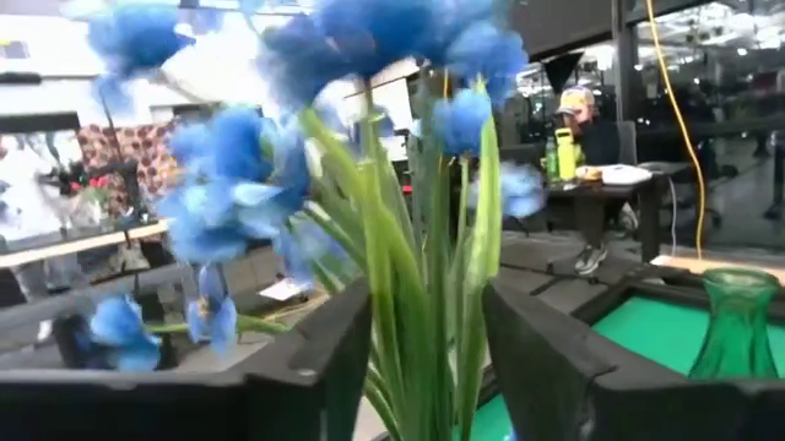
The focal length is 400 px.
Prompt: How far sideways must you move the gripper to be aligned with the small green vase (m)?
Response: Right: 0.202 m.

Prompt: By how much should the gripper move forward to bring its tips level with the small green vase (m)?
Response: 0.108 m.

